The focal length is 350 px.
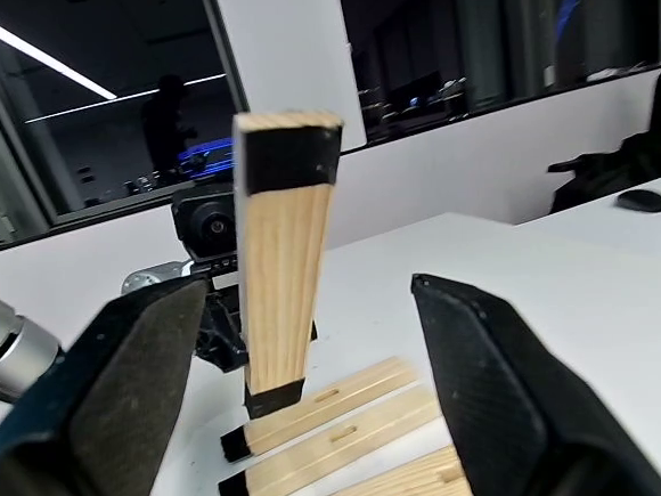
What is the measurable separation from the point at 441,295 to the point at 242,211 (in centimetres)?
6.3

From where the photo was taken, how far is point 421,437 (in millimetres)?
337

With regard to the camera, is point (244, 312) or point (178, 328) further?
point (244, 312)

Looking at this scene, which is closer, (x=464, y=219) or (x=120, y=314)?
(x=120, y=314)

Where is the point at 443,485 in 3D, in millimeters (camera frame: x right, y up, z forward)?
(90, -189, 270)

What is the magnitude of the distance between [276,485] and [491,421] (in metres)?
0.318

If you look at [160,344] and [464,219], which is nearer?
[160,344]

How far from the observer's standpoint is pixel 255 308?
0.118 meters

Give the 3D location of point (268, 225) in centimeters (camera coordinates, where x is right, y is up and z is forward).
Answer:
(-1.8, 0.6, 9.8)

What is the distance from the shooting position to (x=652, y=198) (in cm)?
71.1

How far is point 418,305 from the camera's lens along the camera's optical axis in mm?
105

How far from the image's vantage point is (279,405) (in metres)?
0.159

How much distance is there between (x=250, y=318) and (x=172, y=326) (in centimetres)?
4.2

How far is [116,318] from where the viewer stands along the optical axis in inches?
2.64

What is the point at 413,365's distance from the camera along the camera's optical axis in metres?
0.435

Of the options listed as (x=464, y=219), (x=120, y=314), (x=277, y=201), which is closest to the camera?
(x=120, y=314)

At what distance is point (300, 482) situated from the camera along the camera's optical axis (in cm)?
31.2

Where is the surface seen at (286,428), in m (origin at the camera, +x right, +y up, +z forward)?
(-0.049, -0.200, 0.375)

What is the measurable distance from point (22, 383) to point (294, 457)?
25.8cm

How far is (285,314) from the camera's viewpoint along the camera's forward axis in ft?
0.399

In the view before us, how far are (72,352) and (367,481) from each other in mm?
300

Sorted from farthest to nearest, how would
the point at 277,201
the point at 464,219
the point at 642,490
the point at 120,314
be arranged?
the point at 464,219
the point at 277,201
the point at 120,314
the point at 642,490

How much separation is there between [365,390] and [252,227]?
351 millimetres
